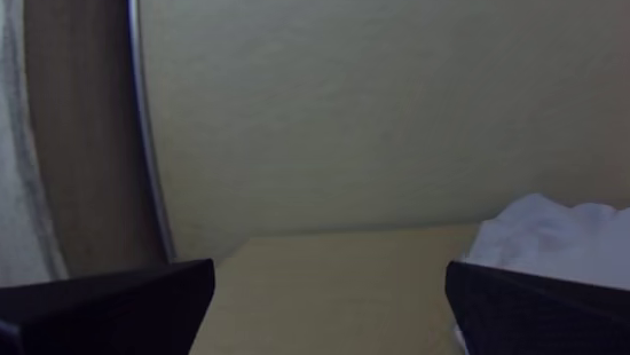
**Question:** If I drew a straight line from point (289,14) to point (543,128), how long would it be? Answer in inches. Just the number.
**Answer:** 16.1

**Question:** Point (543,128) and point (164,175): which is further from the camera?
**Answer:** point (164,175)

**Question:** What distance separates point (298,274) from the camera? Answer in inches. Just the number.
**Answer:** 16.5

**Question:** how far is it point (472,79) to point (298,274)
Answer in inches. Just the number.
**Answer:** 13.9

**Question:** Tell me the distance from the viewpoint to point (65,73). Answer in inches. Just the number.
**Answer:** 19.4

**Question:** depth from camera for point (400,233)
Answer in inches. Just the number.
**Answer:** 19.2

**Question:** Find the distance between point (289,14) and the camera. Answer in inches. Just the number.
**Answer:** 21.4

